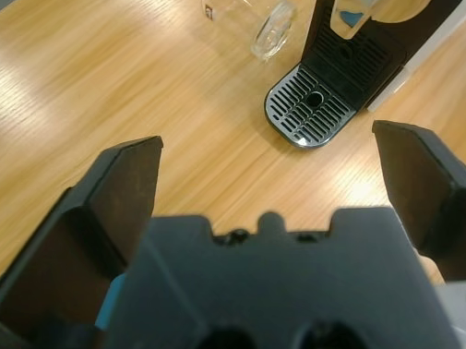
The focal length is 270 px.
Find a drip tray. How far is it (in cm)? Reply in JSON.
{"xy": [305, 111], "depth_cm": 29.0}
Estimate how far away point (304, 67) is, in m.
0.301
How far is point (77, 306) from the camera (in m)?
0.069
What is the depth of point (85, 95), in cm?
30.9
